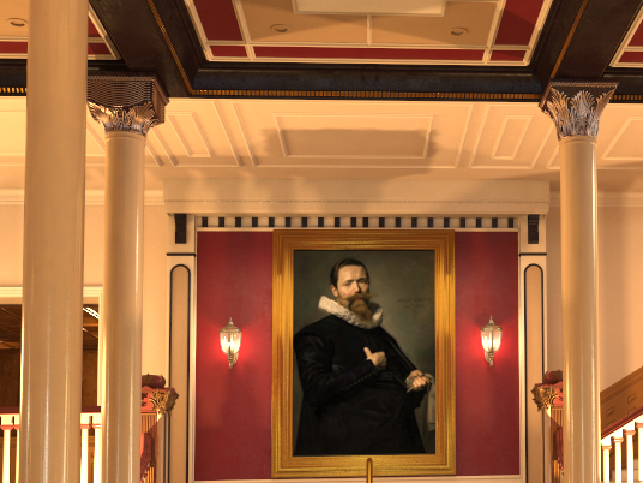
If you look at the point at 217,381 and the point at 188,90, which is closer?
the point at 188,90

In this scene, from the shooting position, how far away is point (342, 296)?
14.7 m

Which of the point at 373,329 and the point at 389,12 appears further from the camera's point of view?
the point at 373,329

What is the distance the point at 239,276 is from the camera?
1489 centimetres

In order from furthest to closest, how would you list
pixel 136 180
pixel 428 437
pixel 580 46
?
pixel 428 437 → pixel 136 180 → pixel 580 46

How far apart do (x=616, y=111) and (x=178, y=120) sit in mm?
4996

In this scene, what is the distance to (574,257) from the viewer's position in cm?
975

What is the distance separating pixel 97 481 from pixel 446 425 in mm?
5258

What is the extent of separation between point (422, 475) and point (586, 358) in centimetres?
520

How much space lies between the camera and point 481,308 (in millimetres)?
14620

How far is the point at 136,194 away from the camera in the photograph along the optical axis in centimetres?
1012

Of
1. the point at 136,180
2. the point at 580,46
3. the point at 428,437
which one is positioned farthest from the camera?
the point at 428,437

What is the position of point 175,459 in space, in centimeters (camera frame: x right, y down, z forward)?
(-195, 295, 1422)

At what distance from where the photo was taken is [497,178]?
14551mm

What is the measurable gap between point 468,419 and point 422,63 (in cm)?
572

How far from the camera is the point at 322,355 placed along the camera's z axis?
14557 millimetres

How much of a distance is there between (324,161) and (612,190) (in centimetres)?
426

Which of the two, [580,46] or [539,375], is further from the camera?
[539,375]

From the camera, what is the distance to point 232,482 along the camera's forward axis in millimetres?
14219

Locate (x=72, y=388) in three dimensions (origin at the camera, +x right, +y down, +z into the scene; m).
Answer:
(-1.50, 0.91, 6.55)

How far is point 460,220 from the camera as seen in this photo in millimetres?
14948

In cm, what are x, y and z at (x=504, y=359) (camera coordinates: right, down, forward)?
(256, 163, 1443)

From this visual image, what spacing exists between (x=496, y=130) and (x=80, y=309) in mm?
7141
